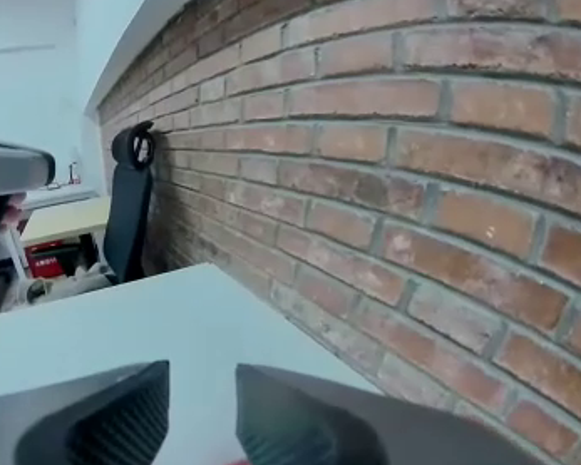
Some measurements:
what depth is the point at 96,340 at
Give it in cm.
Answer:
It's 33.4 cm away.
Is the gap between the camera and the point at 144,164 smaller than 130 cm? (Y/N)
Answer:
Y
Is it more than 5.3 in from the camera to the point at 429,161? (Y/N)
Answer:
Y
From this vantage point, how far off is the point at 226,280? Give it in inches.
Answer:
Close to 24.1 in.
